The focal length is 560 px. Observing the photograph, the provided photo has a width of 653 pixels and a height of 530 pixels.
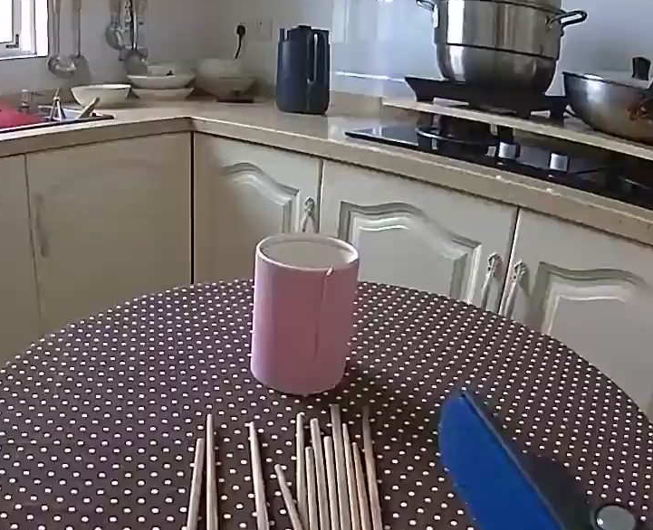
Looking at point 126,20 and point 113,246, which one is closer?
point 113,246

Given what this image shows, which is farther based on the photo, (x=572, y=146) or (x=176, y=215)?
(x=176, y=215)

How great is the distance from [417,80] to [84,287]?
2.811 feet

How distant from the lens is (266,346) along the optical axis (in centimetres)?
44.5

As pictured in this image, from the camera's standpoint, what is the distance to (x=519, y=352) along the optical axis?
21.18 inches

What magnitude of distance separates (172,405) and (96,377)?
0.247ft

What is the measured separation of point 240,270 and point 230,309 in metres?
0.77

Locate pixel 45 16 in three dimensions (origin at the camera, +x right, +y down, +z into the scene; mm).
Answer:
(-824, -764, 1420)

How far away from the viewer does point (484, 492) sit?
0.324ft

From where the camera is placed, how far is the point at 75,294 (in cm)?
117.0

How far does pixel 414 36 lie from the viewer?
1519 mm

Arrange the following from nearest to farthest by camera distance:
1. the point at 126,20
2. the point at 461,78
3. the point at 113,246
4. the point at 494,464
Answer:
1. the point at 494,464
2. the point at 461,78
3. the point at 113,246
4. the point at 126,20

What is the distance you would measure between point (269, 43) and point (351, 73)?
14.26 inches

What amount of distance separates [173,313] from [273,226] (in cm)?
69.5

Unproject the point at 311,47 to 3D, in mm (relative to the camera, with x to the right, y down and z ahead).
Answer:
(-25, -559, 1369)

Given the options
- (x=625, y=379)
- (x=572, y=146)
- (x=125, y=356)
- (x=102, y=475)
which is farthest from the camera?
(x=572, y=146)

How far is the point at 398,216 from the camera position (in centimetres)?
102.0

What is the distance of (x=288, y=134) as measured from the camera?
1.12m

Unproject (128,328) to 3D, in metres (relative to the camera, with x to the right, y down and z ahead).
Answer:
(-0.189, 0.063, 0.511)

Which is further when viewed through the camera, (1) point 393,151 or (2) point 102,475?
(1) point 393,151

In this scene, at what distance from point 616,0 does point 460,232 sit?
0.78 m

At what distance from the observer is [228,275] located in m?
1.36

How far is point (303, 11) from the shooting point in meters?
1.72
